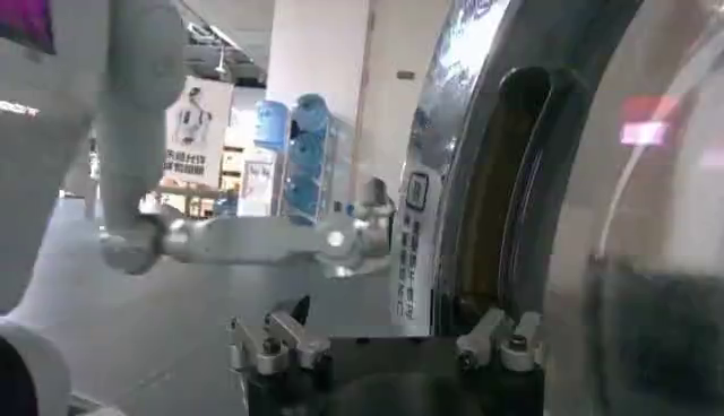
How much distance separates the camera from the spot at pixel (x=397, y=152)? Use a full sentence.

The distance from the camera to the spot at pixel (x=397, y=152) is 3.54 metres.

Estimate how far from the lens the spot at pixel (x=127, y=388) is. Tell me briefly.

The depth of the spot at pixel (x=127, y=388) is 0.68 metres.

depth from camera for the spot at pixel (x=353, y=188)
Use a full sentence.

The range from the camera to the spot at pixel (x=353, y=188) is 3.58 metres.

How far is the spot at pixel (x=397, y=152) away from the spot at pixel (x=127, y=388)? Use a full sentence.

Measured point to point, the spot at pixel (x=397, y=152) and the spot at pixel (x=127, y=388) are 3.10 metres apart.

